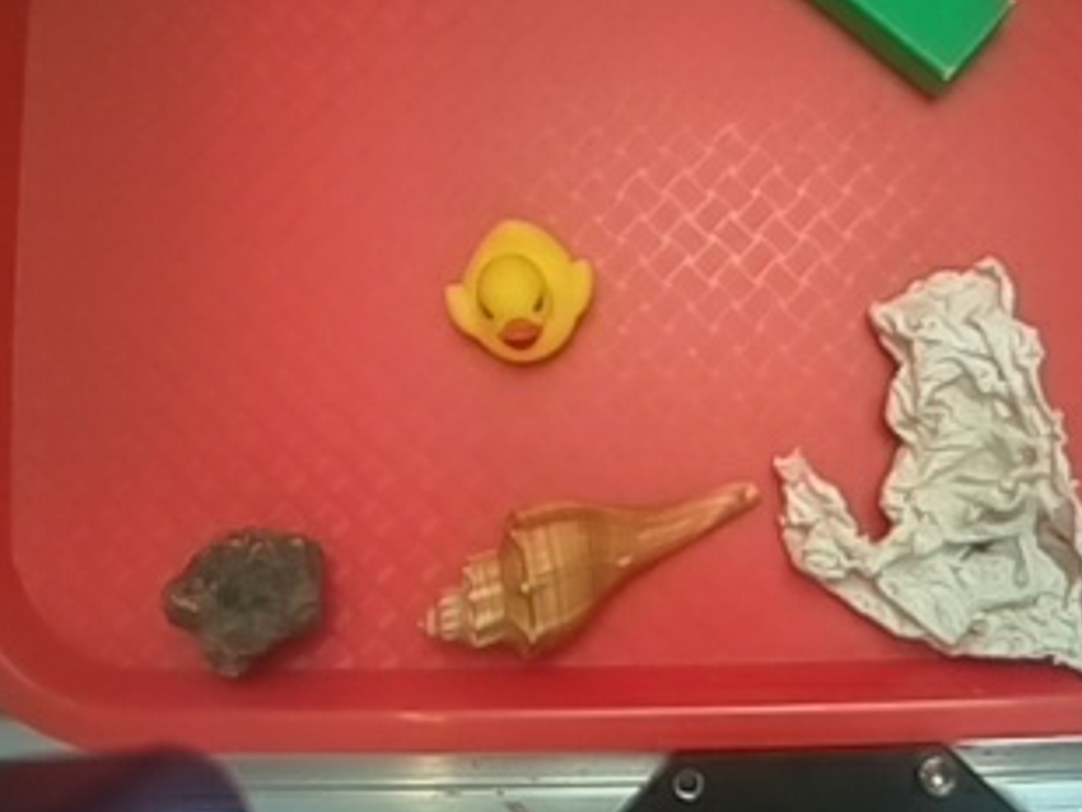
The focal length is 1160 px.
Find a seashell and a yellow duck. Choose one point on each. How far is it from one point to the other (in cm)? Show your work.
Seashell: at (569, 568), depth ≈ 26.6 cm
Yellow duck: at (519, 292), depth ≈ 27.7 cm
Offset across the image ≈ 6.6 cm
Depth offset = 27.7 - 26.6 = 1.1 cm
Straight-line distance = √(offset across the image² + depth offset²) = √(6.6² + 1.1²) = 6.7 cm
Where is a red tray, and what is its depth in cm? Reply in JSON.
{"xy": [1, 190], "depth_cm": 28.9}
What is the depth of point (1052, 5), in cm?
30.3
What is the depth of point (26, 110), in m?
0.295
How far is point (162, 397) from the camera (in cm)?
29.0
